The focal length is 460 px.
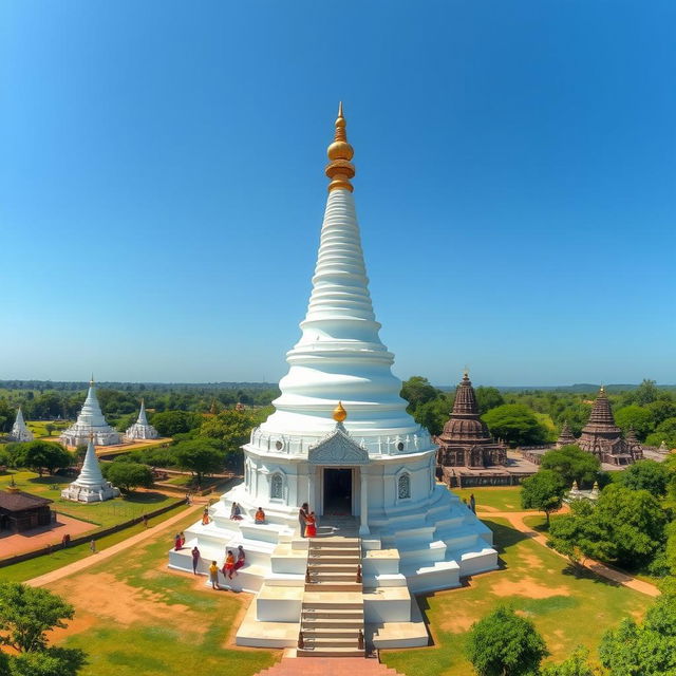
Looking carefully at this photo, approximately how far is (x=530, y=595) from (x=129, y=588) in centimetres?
1955

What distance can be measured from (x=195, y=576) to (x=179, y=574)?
3.40 ft

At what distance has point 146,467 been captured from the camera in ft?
142

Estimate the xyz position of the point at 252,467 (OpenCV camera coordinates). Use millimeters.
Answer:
(-4895, 7449, 26312)

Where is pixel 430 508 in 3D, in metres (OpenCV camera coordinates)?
(5.18, 9.56, 25.62)

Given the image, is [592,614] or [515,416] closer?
[592,614]

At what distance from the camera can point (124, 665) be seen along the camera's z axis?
16.5 meters

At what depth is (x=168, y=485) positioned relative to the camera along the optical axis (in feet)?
150

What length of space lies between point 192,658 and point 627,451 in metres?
61.4

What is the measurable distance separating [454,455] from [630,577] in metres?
31.8

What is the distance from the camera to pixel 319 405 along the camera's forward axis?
84.4 ft

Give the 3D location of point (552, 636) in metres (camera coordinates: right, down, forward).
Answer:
(8.63, 11.98, 18.34)

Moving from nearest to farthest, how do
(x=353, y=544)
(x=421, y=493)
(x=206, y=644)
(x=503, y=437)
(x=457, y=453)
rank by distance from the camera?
(x=206, y=644) < (x=353, y=544) < (x=421, y=493) < (x=457, y=453) < (x=503, y=437)

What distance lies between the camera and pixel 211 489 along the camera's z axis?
4409 cm

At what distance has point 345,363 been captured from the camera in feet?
88.7

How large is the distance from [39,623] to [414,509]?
1721 centimetres

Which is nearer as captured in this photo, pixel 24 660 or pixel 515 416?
pixel 24 660

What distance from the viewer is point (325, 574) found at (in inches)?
799

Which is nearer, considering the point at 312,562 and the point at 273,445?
the point at 312,562

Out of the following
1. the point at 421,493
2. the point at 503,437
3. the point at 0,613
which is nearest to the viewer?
the point at 0,613

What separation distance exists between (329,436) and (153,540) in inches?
633

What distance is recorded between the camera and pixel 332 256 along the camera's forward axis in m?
30.1

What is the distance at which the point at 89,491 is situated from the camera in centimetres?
4069
